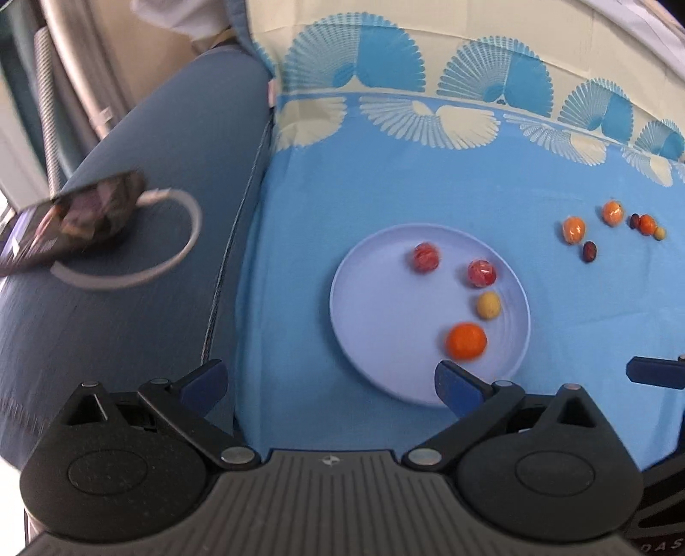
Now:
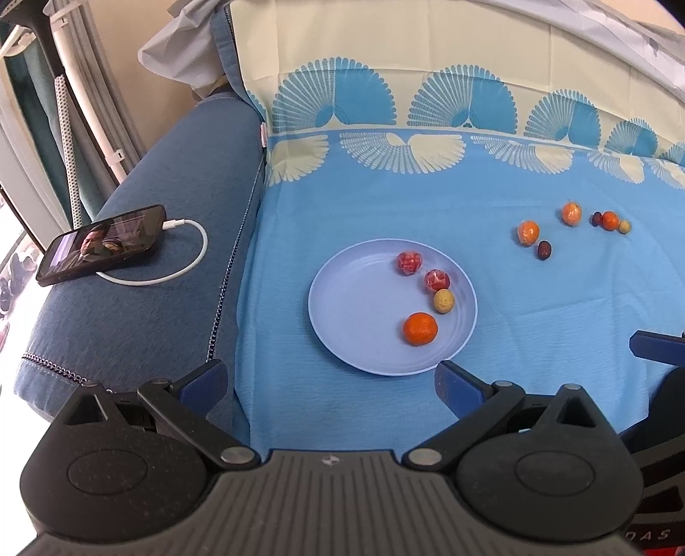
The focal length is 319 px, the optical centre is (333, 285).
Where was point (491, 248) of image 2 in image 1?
[535, 244]
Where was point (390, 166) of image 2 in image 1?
[418, 138]
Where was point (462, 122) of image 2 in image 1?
[495, 98]
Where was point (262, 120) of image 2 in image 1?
[271, 76]
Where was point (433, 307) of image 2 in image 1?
[477, 310]
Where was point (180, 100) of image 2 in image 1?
[179, 53]
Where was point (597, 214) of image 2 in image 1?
[635, 216]
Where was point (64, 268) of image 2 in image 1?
[15, 258]
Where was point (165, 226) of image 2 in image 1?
[144, 197]
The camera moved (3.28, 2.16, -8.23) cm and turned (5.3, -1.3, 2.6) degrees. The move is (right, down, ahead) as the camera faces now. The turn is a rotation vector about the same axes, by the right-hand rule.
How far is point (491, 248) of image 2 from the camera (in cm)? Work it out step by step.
Same point in image 1: (535, 244)
Lens distortion: too large to triangulate
Depth ≈ 43.1 cm
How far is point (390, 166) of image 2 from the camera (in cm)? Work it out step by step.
Same point in image 1: (418, 138)
Lens distortion: too large to triangulate
Depth ≈ 59.0 cm
